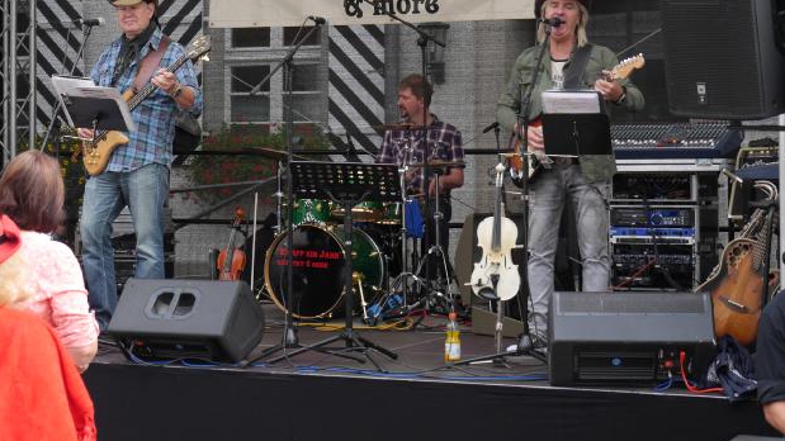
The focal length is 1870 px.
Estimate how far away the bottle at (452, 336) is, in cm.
861.0
